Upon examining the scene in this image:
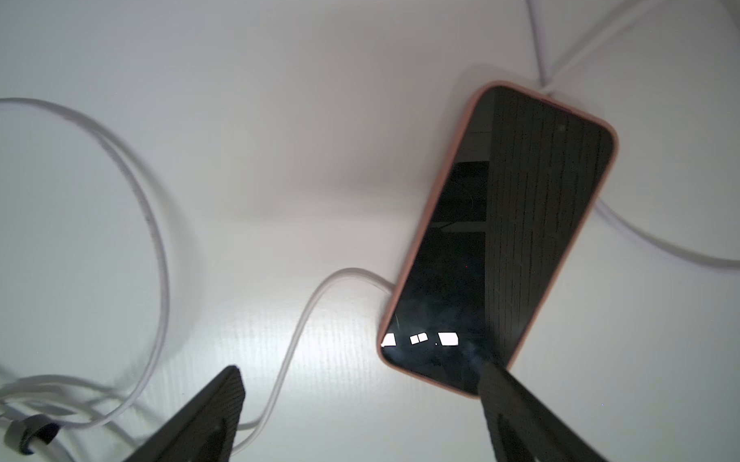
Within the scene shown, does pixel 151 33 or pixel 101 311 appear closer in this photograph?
pixel 151 33

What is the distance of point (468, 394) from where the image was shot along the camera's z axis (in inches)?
6.53

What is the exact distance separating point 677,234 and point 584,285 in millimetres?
56

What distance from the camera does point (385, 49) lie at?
0.474 feet

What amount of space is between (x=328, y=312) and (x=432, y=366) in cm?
6.8

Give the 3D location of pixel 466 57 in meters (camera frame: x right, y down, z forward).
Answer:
(0.051, -0.086, 0.145)

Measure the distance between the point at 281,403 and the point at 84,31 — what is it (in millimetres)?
231

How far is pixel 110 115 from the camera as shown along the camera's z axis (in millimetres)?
151

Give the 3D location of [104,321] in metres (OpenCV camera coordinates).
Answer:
(-0.168, 0.054, 0.169)

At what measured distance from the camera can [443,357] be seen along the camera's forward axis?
16.0 cm

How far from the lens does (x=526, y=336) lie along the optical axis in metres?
0.16

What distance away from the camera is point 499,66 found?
0.14 metres

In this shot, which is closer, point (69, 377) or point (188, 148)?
point (188, 148)

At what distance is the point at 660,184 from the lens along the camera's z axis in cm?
15.4

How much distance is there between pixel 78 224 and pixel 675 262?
13.83 inches

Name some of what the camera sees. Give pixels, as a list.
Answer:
- cable [318,292]

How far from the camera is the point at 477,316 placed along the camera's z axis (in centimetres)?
15.7
